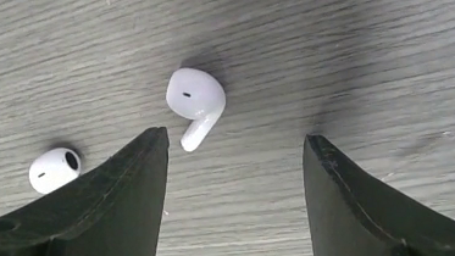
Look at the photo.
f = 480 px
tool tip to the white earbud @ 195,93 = 2.1cm
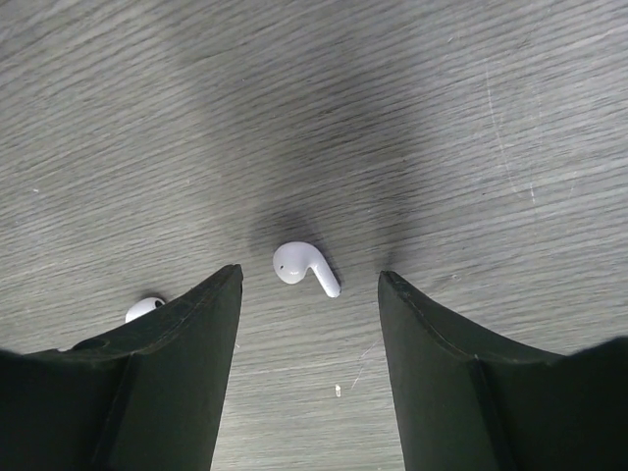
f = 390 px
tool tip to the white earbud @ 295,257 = 1.2cm
